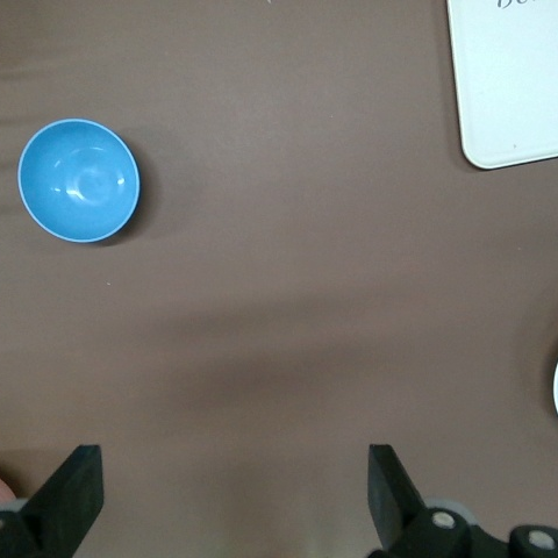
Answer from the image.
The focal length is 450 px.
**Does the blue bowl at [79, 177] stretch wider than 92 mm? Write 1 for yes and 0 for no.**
1

